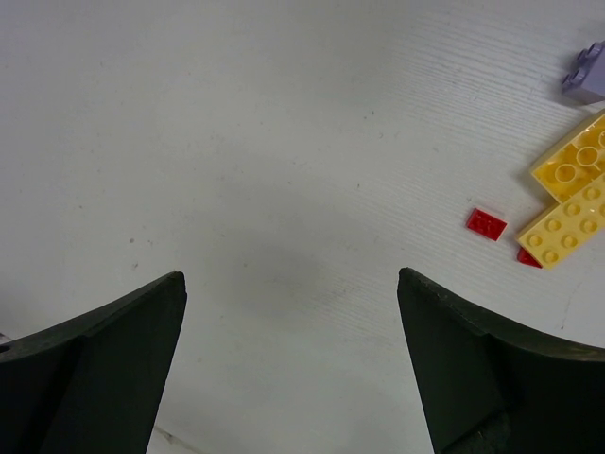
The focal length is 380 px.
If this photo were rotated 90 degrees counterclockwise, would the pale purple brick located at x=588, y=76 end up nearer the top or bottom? Top.
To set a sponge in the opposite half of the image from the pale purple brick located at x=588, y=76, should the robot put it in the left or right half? Left.
